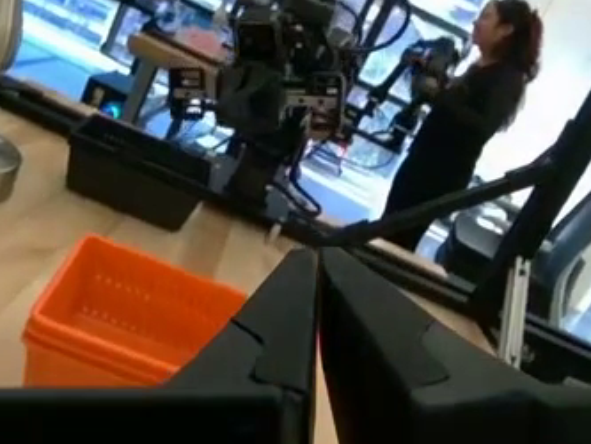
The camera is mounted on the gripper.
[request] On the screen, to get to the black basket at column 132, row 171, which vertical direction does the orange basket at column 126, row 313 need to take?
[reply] up
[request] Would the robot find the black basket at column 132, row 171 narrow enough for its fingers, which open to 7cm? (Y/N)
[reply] N
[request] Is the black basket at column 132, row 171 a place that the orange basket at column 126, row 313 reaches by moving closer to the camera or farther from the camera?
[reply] farther
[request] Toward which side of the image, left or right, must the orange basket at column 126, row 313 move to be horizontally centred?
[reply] right
